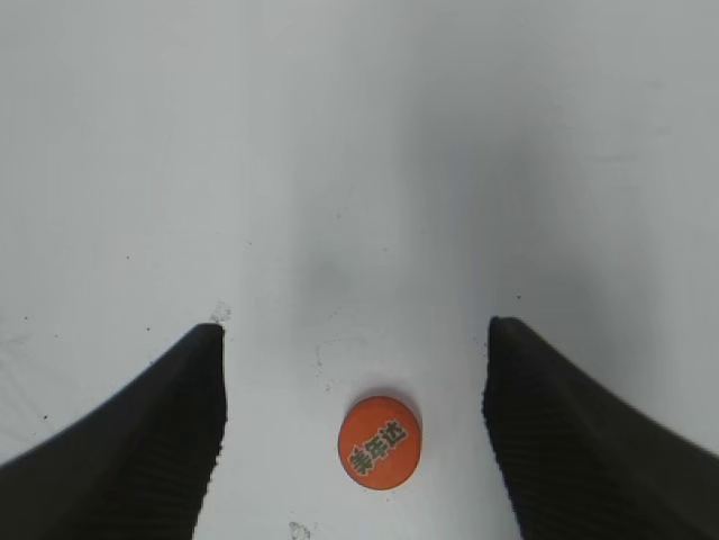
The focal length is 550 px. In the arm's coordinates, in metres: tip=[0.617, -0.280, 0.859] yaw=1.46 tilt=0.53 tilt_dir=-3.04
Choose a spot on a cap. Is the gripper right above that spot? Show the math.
Cap: at (381, 440)
Where the gripper would land: (378, 341)
Gap right in the picture ≈ 0.002 m
Gap up in the picture ≈ -0.029 m
Picture right, in the arm's axes = (cos(yaw), sin(yaw)) = (cos(1.46), sin(1.46)) = (0.111, 0.994)
Picture up, in the arm's axes = (-sin(yaw), cos(yaw)) = (-0.994, 0.111)
Move = gap right × picture right + gap up × picture up = 0.002 × (0.111, 0.994) + (-0.029) × (-0.994, 0.111) = (0.029, -0.001) m
New position = tip + move = (0.617, -0.280) + (0.029, -0.001) = (0.646, -0.281) m
Length of the move = √(0.029² + (-0.001)²) = 0.029 m
Lined up (within 0.02 m)? 0.029 ≥ 0.02, so no
